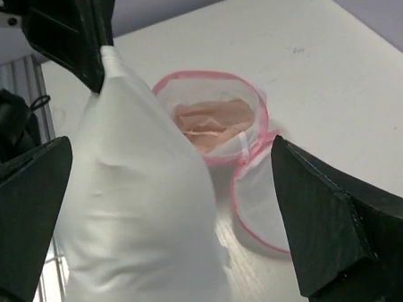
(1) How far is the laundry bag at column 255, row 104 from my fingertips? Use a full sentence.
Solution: The laundry bag at column 255, row 104 is located 40.2 cm from the end effector's fingertips.
